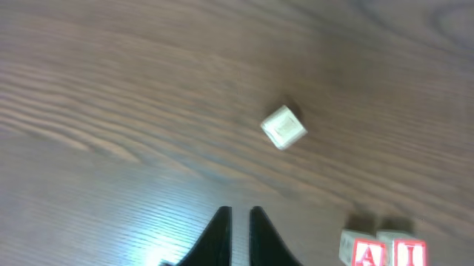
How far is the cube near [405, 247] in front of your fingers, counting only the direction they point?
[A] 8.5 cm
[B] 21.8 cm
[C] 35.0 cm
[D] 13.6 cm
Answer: A
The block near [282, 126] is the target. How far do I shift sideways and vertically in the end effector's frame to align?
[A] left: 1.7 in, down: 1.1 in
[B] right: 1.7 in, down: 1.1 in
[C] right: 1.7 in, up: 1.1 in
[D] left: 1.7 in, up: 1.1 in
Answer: B
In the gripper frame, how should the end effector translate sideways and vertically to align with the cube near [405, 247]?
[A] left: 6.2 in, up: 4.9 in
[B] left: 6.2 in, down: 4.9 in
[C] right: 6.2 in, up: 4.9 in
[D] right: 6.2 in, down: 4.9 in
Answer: D
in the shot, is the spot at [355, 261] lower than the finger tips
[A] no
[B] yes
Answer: B
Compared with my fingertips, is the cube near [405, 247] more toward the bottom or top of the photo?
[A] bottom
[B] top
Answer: A
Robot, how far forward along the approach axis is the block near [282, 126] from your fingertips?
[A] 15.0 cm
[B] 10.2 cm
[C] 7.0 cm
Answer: A
